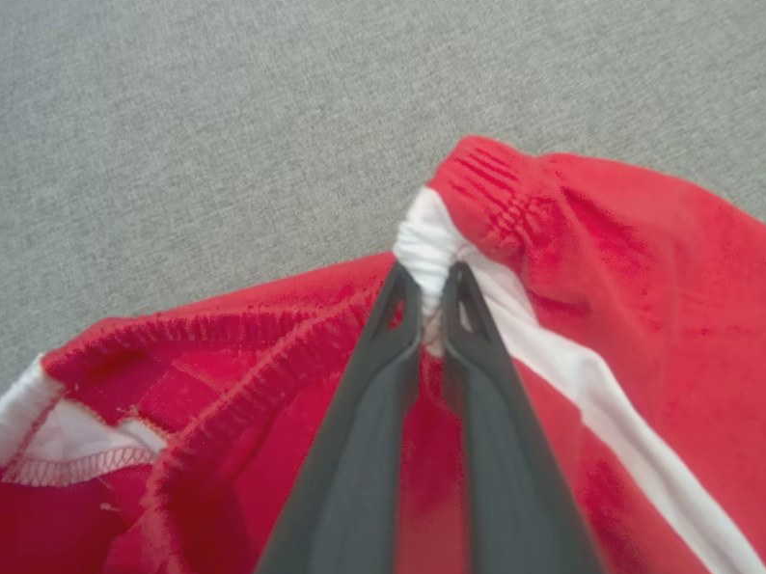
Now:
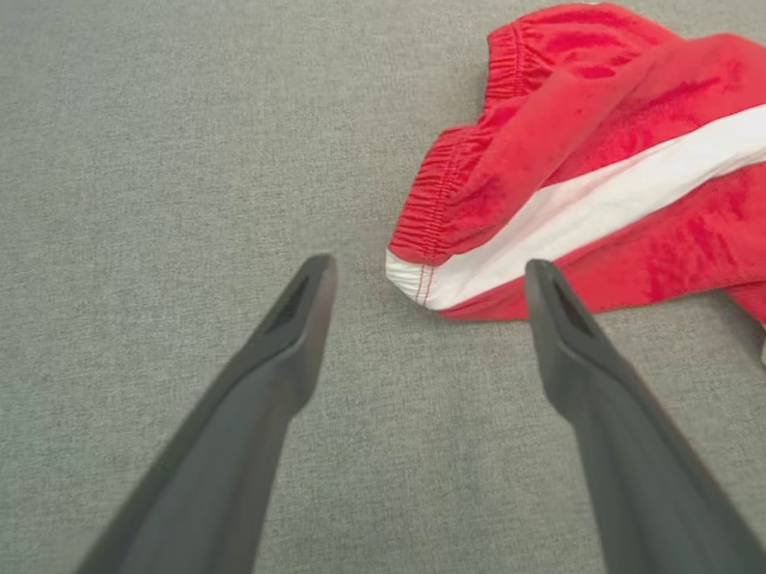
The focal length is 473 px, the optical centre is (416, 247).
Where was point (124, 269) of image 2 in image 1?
out of view
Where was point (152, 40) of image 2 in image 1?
out of view
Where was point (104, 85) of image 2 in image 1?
out of view
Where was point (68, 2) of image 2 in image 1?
out of view
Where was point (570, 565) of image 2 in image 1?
out of view
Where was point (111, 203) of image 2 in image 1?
out of view
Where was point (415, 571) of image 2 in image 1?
out of view
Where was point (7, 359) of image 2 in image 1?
out of view
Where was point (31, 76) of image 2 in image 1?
out of view
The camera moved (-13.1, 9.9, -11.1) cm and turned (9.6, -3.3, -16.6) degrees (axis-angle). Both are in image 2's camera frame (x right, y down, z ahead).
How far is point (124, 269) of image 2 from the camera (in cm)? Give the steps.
Same point in image 1: out of view, so can't triangulate
Depth ≈ 22.8 cm
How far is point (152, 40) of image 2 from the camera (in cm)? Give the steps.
Same point in image 1: out of view, so can't triangulate
Depth ≈ 29.9 cm
